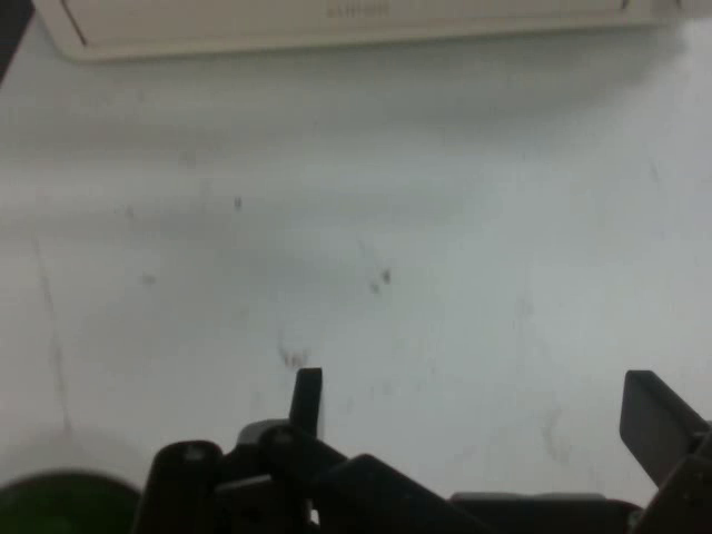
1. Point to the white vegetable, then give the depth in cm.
I can't spot any white vegetable.
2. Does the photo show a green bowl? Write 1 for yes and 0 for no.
1
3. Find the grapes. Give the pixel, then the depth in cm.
The camera can't see the grapes from here.
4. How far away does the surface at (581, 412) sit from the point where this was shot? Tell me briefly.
42.9 centimetres, roughly.
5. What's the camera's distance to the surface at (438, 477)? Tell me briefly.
About 41.3 centimetres.
